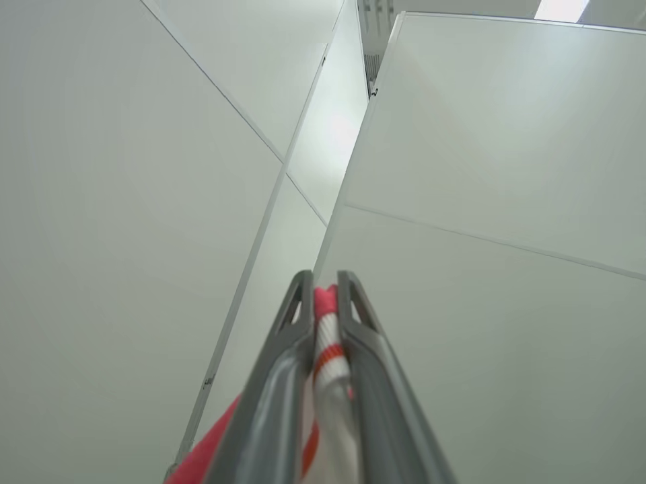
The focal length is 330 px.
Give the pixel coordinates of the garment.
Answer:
[326,349]

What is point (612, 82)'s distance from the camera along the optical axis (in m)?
0.689

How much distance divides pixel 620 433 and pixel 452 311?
359 millimetres

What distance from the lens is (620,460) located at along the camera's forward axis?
1.732ft

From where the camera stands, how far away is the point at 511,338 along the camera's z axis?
0.620 metres

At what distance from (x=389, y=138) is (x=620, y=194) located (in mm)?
493

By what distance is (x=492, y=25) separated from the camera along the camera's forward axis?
2.597 ft

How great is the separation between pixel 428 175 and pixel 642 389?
57.4cm

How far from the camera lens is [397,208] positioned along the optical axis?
2.422 feet

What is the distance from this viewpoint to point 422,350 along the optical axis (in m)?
0.646

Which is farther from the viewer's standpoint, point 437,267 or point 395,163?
point 395,163

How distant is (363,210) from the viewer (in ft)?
2.478

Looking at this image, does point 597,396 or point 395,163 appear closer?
point 597,396

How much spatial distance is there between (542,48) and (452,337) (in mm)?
692

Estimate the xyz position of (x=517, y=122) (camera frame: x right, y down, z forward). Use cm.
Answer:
(43.1, -26.5, 72.2)

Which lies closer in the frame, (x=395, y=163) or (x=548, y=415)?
(x=548, y=415)

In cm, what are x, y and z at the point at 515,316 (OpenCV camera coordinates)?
(37.7, 14.7, 62.9)

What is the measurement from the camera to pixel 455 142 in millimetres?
746
